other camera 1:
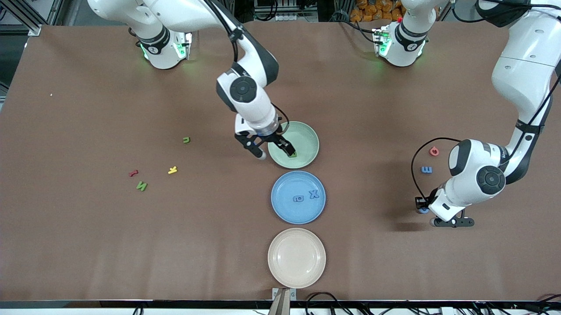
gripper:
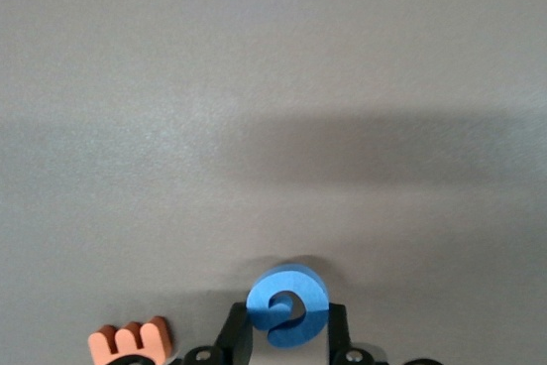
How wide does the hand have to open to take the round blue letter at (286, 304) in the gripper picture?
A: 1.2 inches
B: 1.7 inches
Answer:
A
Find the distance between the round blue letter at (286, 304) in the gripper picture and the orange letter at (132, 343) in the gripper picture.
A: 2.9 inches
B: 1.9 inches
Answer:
A
